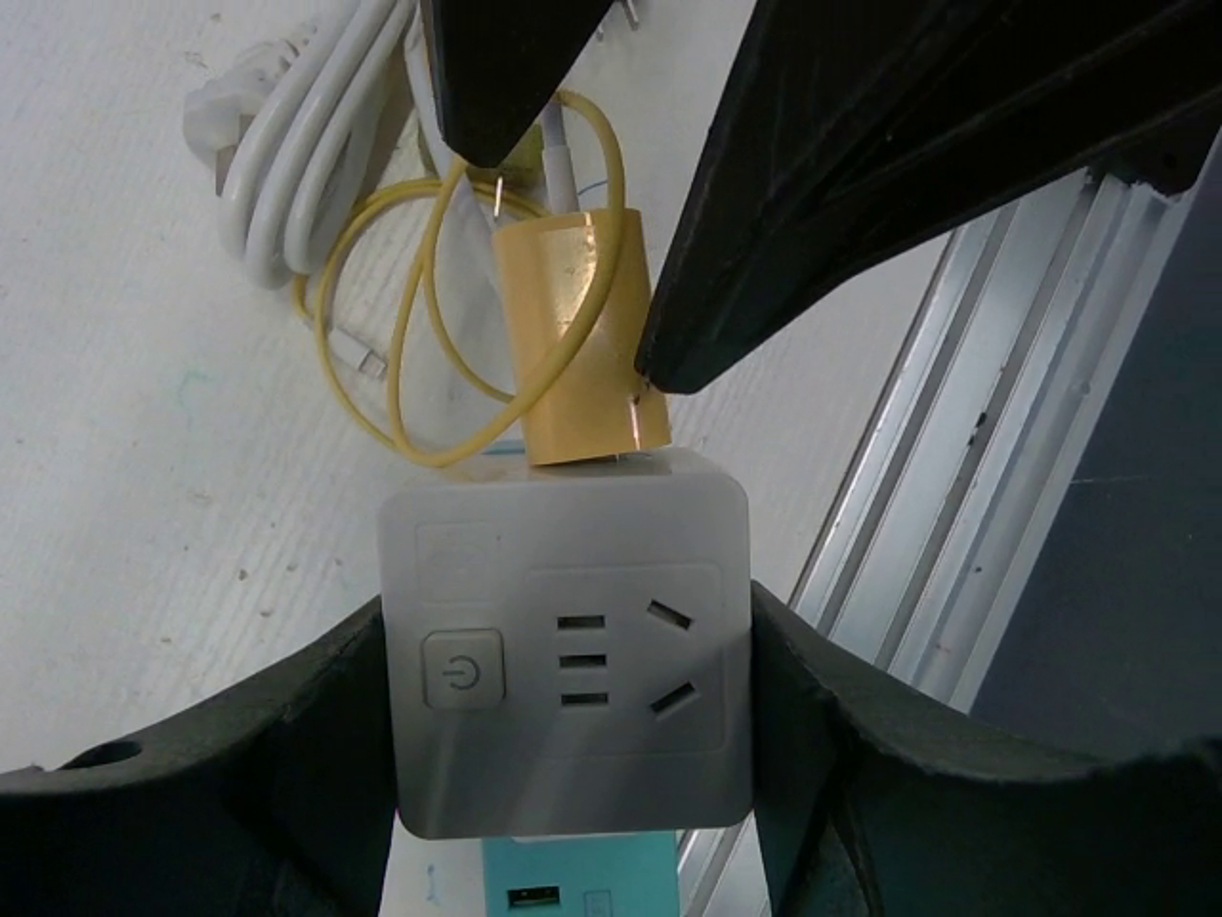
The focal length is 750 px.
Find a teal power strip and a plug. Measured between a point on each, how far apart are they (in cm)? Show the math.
Teal power strip: at (617, 874), depth ≈ 14.2 cm
Plug: at (566, 602), depth ≈ 11.8 cm
Difference in the image plane ≈ 5.8 cm
Depth difference = 14.2 - 11.8 = 2.4 cm
Total distance = √(difference in the image plane² + depth difference²) = √(5.8² + 2.4²) = 6.3 cm
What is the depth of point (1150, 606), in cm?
31.5
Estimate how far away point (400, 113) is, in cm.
25.2
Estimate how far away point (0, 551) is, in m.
0.240
